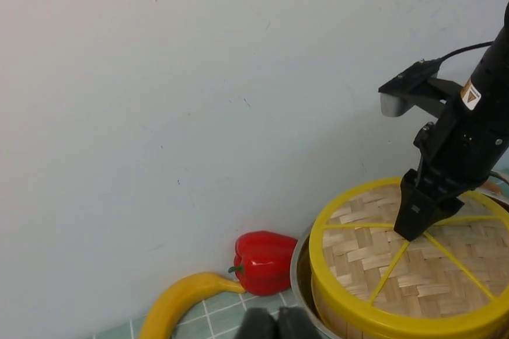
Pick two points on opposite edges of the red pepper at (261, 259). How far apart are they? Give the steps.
Actual size ≈ 7.7 cm
Endpoints: (257, 294), (266, 231)
Size in pixels = sqrt((266 - 257)^2 + (294 - 231)^2) = 64 px
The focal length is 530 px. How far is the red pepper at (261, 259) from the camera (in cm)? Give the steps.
Distance from the camera = focal length * actual size / size in pixels = 530 * 7.7 / 64 = 63.8 cm
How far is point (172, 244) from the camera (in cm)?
64.0
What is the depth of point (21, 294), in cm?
60.5
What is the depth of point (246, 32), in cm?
53.1
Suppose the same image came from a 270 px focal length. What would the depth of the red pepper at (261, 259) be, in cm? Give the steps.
Distance from the camera = focal length * actual size / size in pixels = 270 * 7.7 / 64 = 32.5 cm
